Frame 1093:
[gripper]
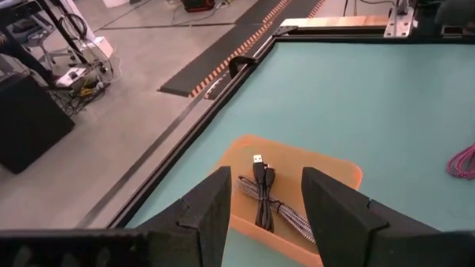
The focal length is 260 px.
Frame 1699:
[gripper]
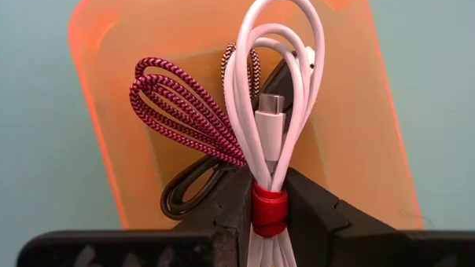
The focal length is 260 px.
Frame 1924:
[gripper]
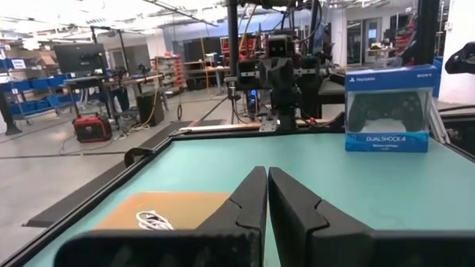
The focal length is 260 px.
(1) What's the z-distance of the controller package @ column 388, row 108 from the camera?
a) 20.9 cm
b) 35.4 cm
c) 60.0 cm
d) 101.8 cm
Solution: c)
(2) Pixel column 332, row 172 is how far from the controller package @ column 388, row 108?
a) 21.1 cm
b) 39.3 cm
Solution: a)
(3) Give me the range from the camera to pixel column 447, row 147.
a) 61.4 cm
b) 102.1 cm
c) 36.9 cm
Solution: a)
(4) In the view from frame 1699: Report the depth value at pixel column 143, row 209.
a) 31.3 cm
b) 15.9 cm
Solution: b)
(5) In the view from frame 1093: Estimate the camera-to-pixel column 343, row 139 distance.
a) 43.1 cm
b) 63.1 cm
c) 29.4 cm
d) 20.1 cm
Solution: a)
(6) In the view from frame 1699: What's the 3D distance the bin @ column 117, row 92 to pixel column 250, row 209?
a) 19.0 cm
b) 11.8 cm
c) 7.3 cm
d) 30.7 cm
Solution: b)
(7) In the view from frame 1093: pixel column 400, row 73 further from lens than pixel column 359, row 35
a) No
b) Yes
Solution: a)
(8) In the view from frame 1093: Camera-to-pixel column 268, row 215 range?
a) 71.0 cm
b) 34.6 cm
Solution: b)
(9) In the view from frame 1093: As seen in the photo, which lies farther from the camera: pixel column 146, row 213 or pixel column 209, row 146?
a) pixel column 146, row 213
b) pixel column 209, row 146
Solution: b)
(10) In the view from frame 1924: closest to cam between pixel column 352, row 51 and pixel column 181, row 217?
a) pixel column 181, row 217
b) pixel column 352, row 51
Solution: a)
